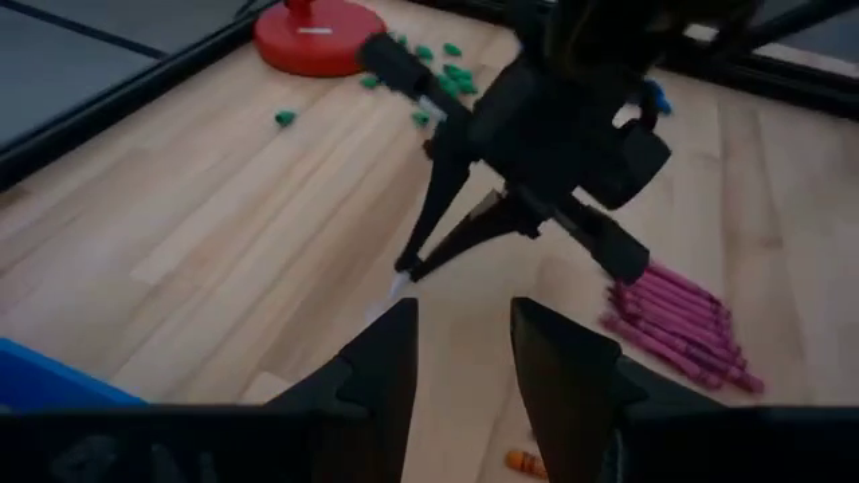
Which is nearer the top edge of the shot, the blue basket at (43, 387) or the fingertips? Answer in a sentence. The fingertips are closer to the top edge than the blue basket at (43, 387).
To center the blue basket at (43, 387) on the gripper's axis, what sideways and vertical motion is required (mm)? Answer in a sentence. Aligning the claw with the blue basket at (43, 387) in the tool frame takes 188 mm to the left and 73 mm down.
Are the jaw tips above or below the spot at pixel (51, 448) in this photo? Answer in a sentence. In the photo, the jaw tips are above the spot at pixel (51, 448).
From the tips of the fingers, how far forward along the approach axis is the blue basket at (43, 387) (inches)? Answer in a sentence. Only counting the approach direction, the blue basket at (43, 387) is forward of the fingertip plane by 2.6 in.
